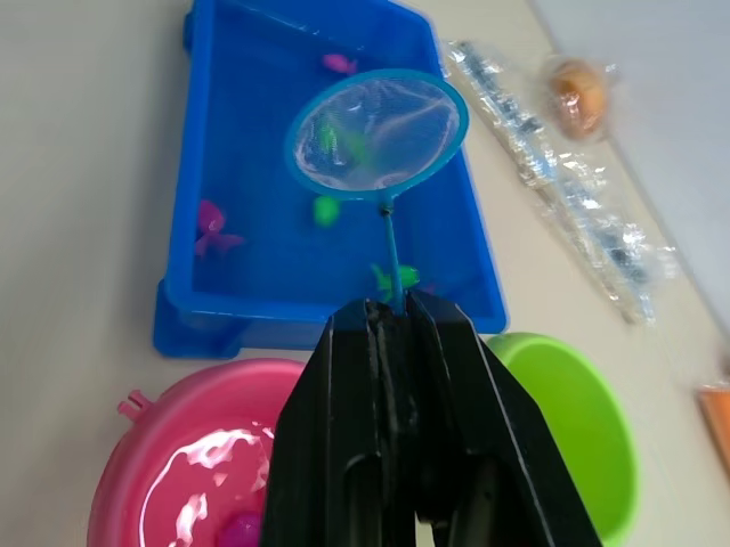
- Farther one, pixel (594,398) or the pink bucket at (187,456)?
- pixel (594,398)
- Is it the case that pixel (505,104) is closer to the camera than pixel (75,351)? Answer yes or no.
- no
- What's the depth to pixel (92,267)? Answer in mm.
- around 252 mm
